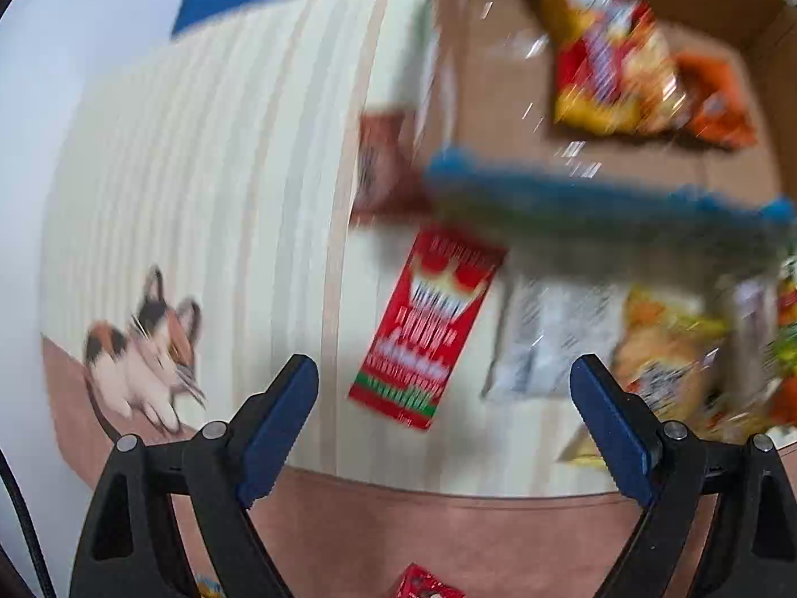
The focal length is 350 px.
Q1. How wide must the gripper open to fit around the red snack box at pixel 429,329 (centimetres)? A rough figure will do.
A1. roughly 6 centimetres

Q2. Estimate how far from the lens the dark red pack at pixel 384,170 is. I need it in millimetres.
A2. It's 241 millimetres away.

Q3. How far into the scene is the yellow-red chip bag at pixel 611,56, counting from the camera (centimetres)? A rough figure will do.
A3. It's roughly 19 centimetres from the lens.

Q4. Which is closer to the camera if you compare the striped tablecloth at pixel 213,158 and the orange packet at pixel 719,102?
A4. The orange packet.

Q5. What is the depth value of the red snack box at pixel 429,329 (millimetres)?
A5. 224 millimetres, roughly.

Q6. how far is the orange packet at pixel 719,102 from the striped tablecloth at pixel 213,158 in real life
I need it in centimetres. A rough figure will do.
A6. Straight line: 42 centimetres.

